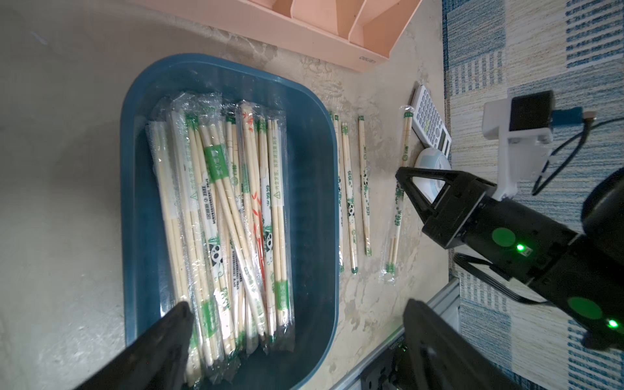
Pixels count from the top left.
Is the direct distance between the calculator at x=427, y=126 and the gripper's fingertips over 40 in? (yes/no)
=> no
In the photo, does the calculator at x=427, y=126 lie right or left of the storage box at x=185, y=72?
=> right
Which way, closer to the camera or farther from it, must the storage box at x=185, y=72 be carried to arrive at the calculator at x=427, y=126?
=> farther
